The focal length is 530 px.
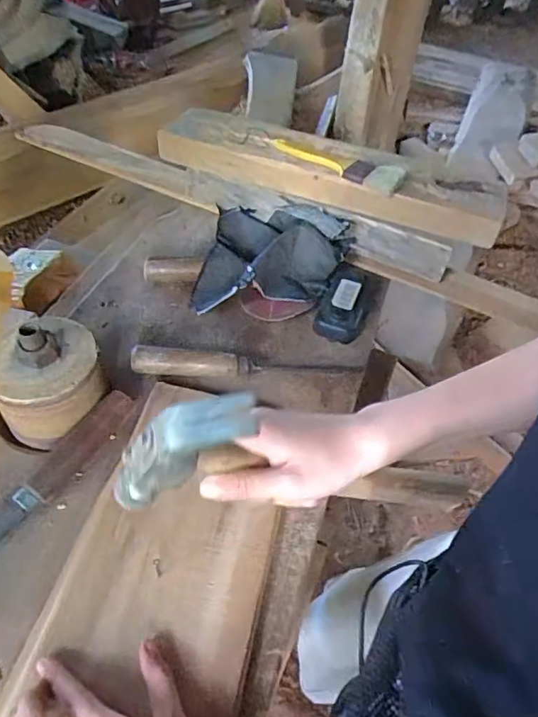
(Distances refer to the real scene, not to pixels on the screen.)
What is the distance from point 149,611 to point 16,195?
1.73 metres

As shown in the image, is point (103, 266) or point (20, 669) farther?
point (103, 266)

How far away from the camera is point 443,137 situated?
2.37 meters

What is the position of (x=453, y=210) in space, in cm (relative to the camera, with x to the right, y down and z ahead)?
(22.5, -18.1, 65.6)

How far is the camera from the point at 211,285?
62.5cm

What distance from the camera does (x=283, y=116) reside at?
2.58 metres

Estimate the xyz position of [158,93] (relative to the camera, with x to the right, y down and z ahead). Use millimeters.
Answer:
(-467, -1116, 2236)

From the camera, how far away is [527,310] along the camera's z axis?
0.65 m

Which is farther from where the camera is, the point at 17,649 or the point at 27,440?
the point at 27,440

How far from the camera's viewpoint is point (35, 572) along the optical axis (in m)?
0.42

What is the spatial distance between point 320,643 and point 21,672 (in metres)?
0.42

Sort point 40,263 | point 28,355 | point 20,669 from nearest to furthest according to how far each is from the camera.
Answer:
1. point 20,669
2. point 28,355
3. point 40,263

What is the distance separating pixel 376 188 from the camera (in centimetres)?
64.3

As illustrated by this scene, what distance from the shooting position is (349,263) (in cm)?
68.0

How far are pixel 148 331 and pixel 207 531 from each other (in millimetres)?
255

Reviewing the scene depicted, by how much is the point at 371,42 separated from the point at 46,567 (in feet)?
7.39

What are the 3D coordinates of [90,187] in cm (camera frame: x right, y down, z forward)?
(-65.0, -62.2, 192.1)

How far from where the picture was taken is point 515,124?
2.52 meters

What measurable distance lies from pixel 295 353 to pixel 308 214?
8.03 inches

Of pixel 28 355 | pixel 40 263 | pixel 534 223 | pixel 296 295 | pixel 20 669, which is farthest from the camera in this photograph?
pixel 534 223

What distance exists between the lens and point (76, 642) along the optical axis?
377 millimetres

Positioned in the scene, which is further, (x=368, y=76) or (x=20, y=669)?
(x=368, y=76)

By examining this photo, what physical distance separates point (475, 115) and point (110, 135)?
1.61 metres
